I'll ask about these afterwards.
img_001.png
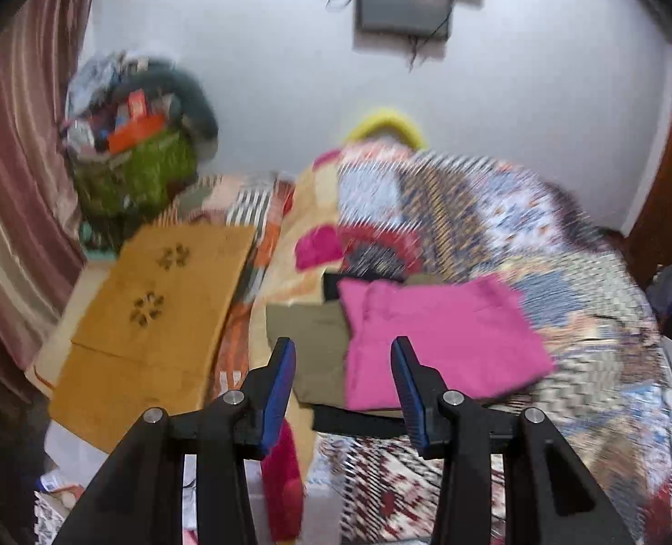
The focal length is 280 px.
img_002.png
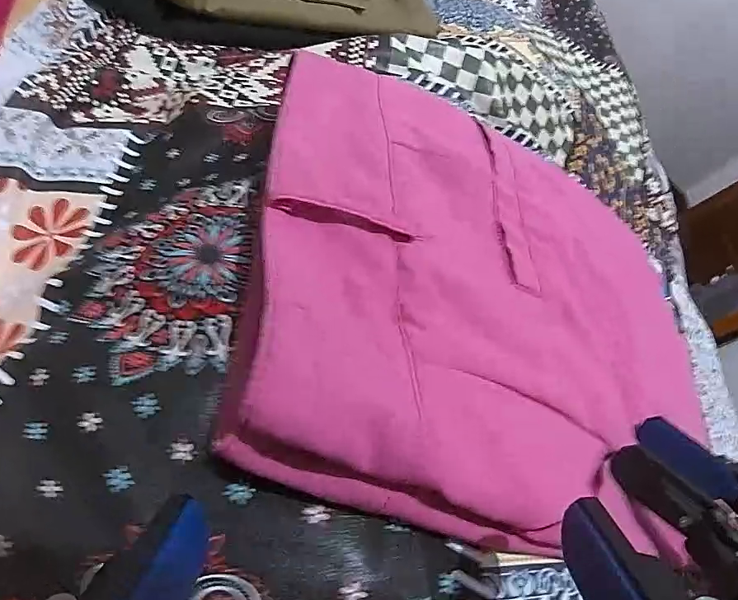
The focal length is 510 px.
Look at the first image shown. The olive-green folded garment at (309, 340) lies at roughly 13 in from the camera.
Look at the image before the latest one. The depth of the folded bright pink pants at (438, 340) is 12 in.
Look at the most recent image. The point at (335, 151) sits 7 in from the camera.
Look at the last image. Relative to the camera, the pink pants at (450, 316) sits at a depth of 6 in.
